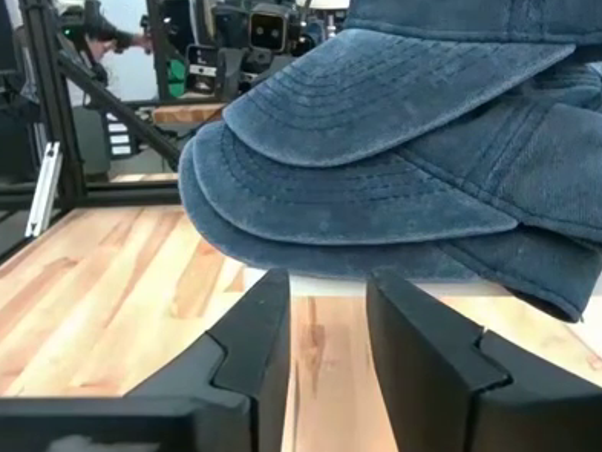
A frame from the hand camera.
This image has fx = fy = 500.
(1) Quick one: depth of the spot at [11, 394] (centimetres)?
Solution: about 37.7 cm
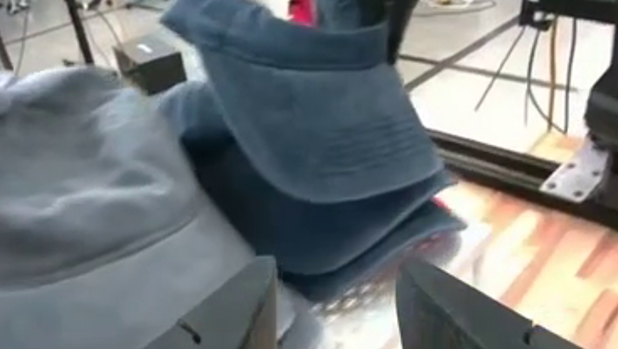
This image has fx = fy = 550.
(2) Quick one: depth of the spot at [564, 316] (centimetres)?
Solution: about 52.0 cm
